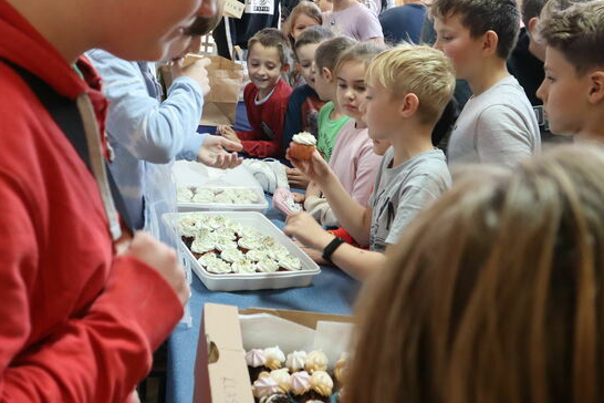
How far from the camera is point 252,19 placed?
498 cm

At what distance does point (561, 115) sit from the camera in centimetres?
198

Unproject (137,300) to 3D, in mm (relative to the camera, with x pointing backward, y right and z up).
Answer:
(-730, -186, -111)

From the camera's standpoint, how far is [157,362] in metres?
2.18

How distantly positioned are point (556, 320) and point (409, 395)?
123 mm

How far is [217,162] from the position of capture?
2.31m

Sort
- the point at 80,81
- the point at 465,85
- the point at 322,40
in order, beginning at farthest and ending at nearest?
the point at 322,40 > the point at 465,85 > the point at 80,81

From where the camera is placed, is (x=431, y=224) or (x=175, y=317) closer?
(x=431, y=224)

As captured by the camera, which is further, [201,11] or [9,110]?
[201,11]

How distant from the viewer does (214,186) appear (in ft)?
9.02

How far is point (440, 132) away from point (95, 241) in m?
1.87

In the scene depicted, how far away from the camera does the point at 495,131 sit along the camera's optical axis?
6.70 feet

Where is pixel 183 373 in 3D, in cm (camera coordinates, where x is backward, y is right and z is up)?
(-153, -28, -40)

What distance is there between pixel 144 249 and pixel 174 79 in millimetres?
1232

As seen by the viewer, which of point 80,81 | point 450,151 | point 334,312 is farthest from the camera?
point 450,151

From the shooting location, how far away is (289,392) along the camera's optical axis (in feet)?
5.19

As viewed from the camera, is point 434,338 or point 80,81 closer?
point 434,338

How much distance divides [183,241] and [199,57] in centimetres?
61

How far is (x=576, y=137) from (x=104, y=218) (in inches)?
63.9

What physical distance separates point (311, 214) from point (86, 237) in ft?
6.13

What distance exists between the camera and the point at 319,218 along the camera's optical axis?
253 cm

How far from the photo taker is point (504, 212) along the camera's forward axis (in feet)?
1.61

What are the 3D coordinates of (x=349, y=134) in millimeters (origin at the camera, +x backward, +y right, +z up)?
(-2757, 201, 289)
